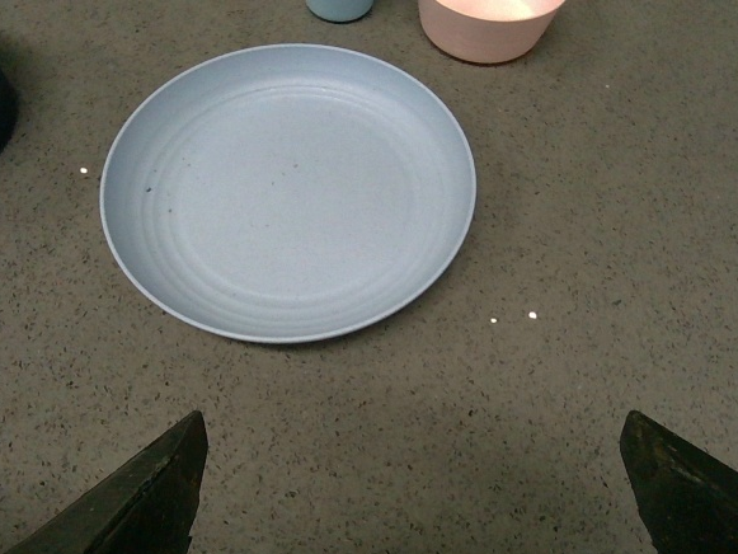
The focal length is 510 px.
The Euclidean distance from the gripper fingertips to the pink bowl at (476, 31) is 0.350 m.
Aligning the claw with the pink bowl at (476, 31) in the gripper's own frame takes 0.073 m right and 0.063 m up.
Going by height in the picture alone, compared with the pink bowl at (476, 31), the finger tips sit lower.
